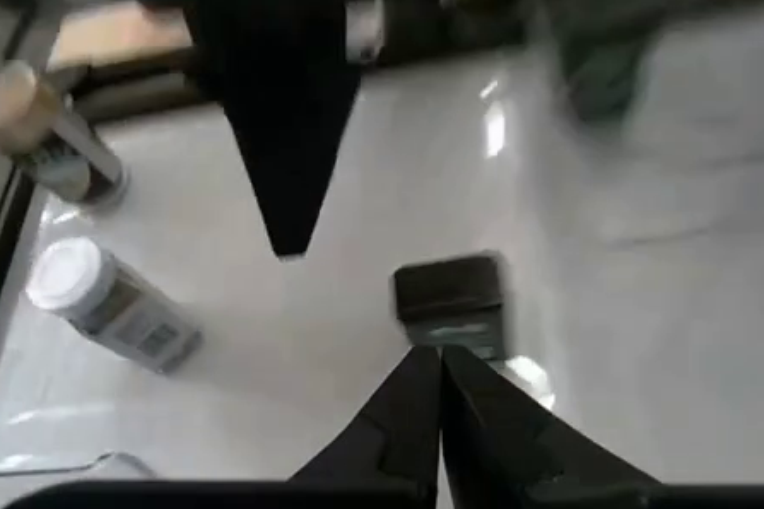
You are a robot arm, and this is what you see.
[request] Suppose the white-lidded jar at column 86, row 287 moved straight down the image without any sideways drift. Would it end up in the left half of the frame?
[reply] yes
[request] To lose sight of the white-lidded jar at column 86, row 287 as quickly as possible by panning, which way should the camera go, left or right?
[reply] right
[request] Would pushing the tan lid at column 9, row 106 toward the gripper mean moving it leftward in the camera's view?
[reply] no
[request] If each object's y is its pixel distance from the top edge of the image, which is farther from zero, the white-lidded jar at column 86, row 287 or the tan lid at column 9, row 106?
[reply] the white-lidded jar
